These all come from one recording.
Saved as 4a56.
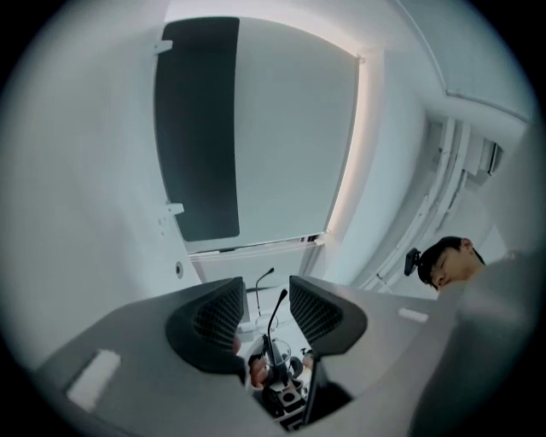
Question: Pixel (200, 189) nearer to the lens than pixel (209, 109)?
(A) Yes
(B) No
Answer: (B)

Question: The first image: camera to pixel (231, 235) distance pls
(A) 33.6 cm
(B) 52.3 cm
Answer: (B)

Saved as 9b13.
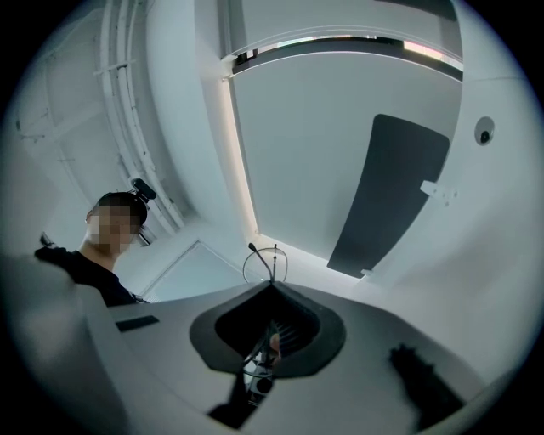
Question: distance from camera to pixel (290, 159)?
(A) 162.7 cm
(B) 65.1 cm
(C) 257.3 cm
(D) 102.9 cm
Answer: (B)

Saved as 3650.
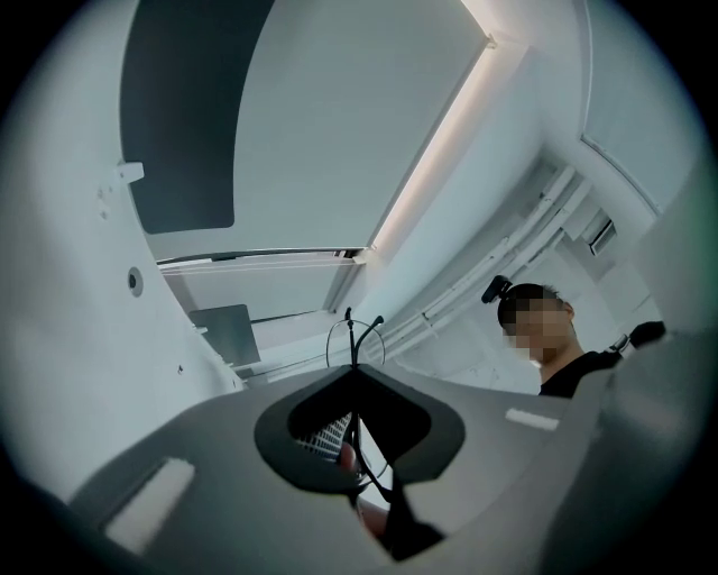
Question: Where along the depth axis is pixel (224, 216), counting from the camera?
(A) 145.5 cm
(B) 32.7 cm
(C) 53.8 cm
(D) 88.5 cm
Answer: (B)

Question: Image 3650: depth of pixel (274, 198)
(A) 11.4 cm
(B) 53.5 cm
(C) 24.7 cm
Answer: (B)

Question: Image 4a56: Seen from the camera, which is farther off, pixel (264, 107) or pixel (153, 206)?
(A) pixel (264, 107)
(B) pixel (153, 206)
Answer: (A)

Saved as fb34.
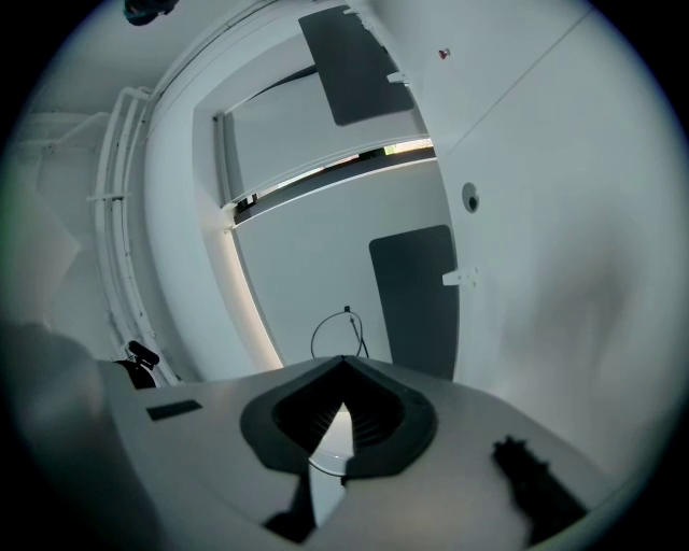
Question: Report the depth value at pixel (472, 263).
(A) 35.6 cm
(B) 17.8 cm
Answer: (A)

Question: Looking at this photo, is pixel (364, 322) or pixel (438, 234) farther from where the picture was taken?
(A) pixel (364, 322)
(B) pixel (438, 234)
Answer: (A)

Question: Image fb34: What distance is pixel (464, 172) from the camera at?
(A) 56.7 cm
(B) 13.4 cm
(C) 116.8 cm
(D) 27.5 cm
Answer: (D)

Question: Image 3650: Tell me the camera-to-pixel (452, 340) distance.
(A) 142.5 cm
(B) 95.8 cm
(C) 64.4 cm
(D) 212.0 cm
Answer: (D)

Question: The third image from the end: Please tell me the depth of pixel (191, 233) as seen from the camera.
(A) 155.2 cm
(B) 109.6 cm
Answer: (A)

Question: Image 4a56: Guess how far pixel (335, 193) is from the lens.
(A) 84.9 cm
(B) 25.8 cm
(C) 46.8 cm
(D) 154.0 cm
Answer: (A)

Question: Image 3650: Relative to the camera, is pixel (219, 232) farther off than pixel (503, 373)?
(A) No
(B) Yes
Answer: (A)

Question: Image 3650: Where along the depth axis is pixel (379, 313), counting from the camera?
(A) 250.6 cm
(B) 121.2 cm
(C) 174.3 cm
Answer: (C)

